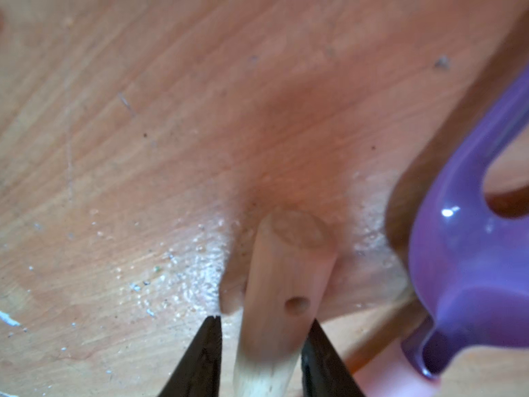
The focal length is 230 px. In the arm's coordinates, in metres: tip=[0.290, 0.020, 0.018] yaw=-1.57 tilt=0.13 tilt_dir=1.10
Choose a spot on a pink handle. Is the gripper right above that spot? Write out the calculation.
Pink handle: at (394, 386)
Where the gripper would land: (267, 332)
Error right in the image: about 0.048 m
Error up in the image: about -0.007 m
Image right, in the arm's axes = (cos(yaw), sin(yaw)) = (cos(-1.57), sin(-1.57)) = (0.001, -1.000)
Image up, in the arm's axes = (-sin(yaw), cos(yaw)) = (1.000, 0.001)
Move = error right * image right + error up * image up = 0.048 * (0.001, -1.000) + (-0.007) * (1.000, 0.001) = (-0.007, -0.048) m
Goal = tip + move = (0.290, 0.020) + (-0.007, -0.048) = (0.283, -0.028) m
Length of the move = sqrt((-0.007)^2 + (-0.048)^2) = 0.049 m
Lined up (within 0.02 m)? 0.049 >= 0.02, so no
